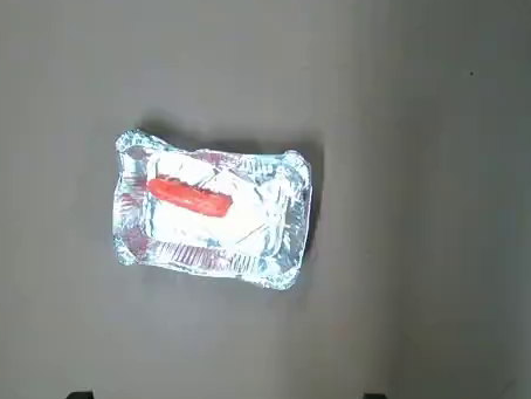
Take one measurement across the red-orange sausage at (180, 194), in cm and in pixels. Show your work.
Physical size: about 10.0 cm
Opposite edges: (147, 185), (228, 208)
Apparent size = sqrt((228 - 147)^2 + (208 - 185)^2) = 84 px
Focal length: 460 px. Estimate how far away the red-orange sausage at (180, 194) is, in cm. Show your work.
Distance from the camera = focal length * physical size / apparent size = 460 * 10.0 / 84 = 54.8 cm
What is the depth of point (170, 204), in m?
0.56
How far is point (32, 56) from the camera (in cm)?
52.8
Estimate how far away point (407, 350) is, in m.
0.58
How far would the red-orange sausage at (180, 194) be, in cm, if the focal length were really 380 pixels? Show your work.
Distance from the camera = focal length * physical size / apparent size = 380 * 10.0 / 84 = 45.2 cm
